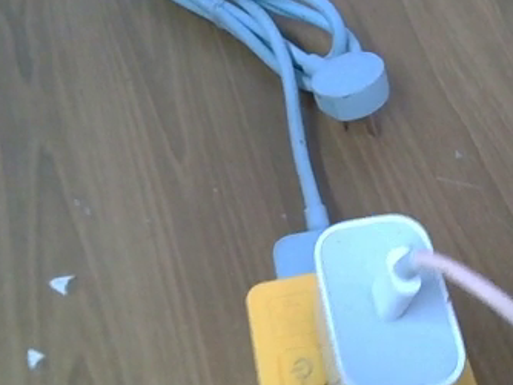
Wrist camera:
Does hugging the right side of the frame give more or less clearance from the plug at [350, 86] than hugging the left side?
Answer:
less
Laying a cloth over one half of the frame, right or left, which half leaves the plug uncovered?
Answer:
left
